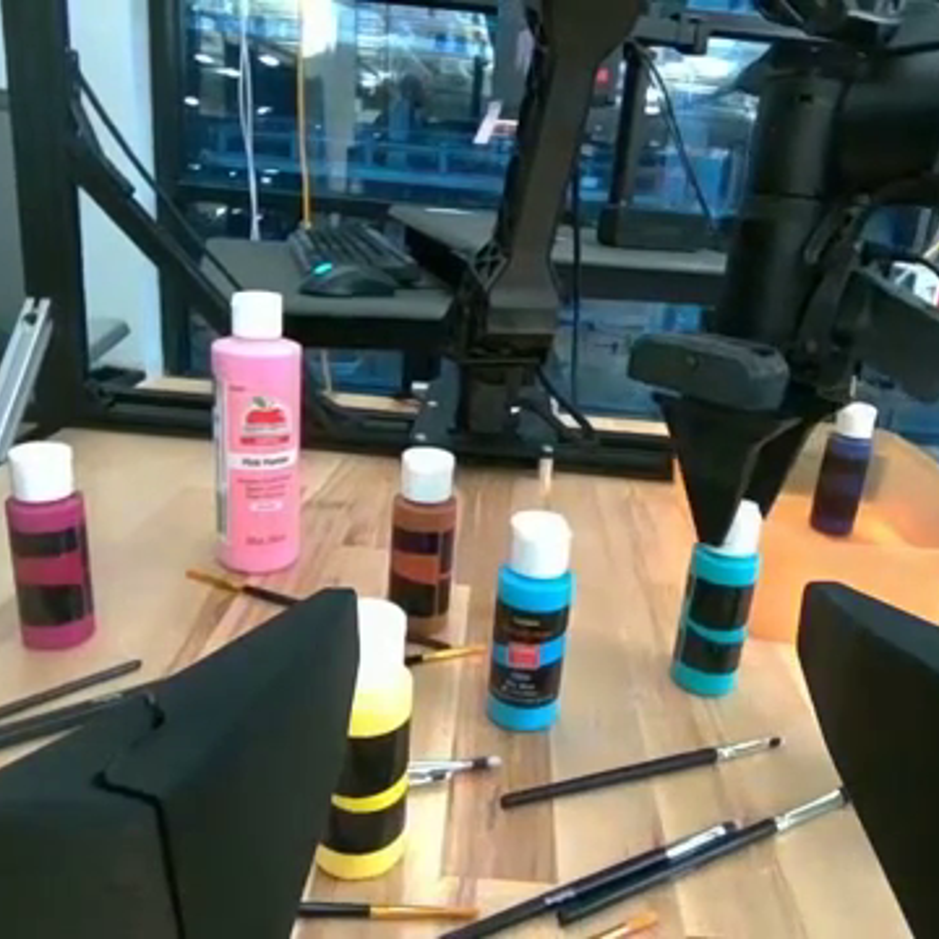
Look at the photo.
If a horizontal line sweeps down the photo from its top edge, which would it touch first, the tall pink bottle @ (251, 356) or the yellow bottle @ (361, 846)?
the tall pink bottle
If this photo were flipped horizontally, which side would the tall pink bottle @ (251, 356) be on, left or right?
right
